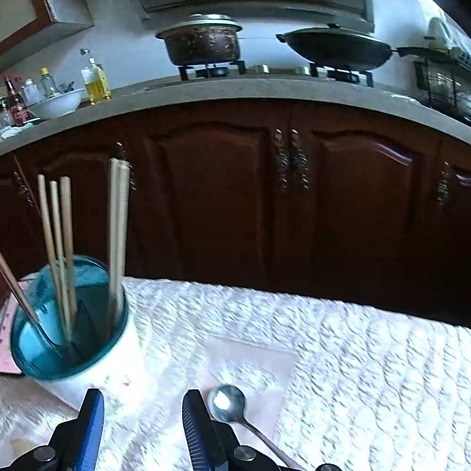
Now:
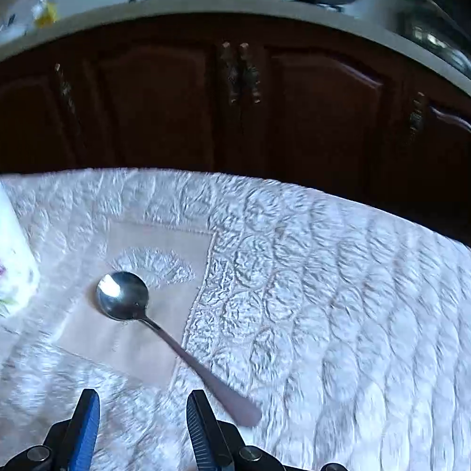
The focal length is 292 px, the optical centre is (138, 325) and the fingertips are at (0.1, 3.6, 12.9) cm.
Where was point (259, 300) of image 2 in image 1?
[327, 405]
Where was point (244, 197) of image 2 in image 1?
[320, 322]
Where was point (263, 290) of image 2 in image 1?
[331, 398]
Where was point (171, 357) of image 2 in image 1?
[264, 451]
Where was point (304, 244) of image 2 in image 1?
[361, 359]
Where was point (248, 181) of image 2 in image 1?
[322, 307]
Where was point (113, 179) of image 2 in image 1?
[213, 298]
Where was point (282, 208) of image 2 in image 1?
[347, 331]
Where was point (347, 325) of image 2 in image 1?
[387, 418]
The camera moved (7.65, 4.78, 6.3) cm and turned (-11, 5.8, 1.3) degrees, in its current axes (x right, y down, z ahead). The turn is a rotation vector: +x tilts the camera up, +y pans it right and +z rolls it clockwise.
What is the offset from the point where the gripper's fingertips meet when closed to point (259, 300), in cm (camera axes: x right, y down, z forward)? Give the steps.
In image 1: (327, 405)
Lens distortion: too large to triangulate
Depth ≈ 21.2 cm
Right of the camera ≈ 9.4 cm
Down from the camera ≈ -1.9 cm
From the fingertips = (right, down, depth) - fingertips = (9.4, -1.9, 21.2) - (0.1, 3.6, 12.9) = (9.3, -5.5, 8.3) cm
If I closed now, would that point be between the fingertips? no
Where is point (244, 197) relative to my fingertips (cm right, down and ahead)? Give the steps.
In image 1: (320, 322)
Lens distortion: too large to triangulate
Depth ≈ 21.9 cm
Right of the camera ≈ 9.0 cm
Down from the camera ≈ -10.9 cm
From the fingertips = (right, down, depth) - fingertips = (9.0, -10.9, 21.9) - (0.1, 3.6, 12.9) = (8.9, -14.5, 9.0) cm
If I closed now, would that point be between the fingertips? no
